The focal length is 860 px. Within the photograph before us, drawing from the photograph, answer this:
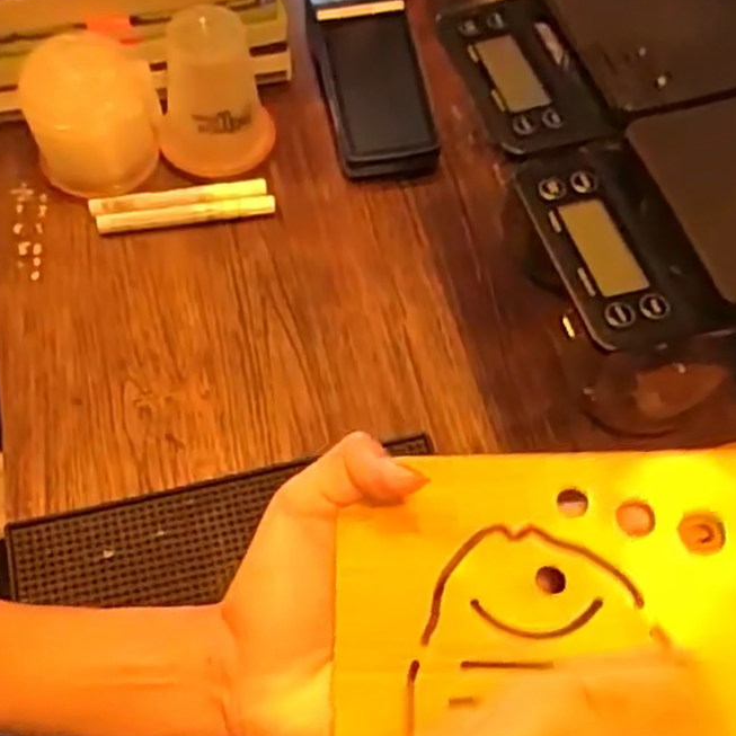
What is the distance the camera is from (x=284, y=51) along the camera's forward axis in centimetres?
75.9

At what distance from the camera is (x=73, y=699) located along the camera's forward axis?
27.7cm

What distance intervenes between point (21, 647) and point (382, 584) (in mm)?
129

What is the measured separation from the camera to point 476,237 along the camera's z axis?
71.6 centimetres

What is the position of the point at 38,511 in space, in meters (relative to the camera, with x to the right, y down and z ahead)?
(-0.229, 0.100, 0.571)

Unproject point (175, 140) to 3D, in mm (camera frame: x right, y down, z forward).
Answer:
(-175, -200, 781)

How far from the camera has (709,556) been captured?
0.272 metres

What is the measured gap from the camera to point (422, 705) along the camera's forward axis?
0.260m

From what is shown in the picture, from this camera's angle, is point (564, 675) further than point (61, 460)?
No

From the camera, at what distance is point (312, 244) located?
2.314ft

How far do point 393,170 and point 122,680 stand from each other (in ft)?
1.772

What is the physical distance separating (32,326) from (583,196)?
0.412 metres

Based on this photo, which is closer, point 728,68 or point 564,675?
point 564,675

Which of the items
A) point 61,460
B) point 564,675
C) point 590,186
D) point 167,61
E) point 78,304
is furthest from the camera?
point 167,61

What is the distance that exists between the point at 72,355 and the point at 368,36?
1.279 feet

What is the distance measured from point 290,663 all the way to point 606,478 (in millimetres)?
118

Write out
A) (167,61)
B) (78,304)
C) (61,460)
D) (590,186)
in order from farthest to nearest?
(167,61) > (78,304) > (61,460) > (590,186)

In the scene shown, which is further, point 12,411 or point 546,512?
point 12,411

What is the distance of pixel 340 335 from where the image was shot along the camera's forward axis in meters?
0.661

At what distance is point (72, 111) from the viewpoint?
669 mm

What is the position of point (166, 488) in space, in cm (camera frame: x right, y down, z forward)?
(-14.0, 8.5, 57.8)

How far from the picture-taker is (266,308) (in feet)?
2.203
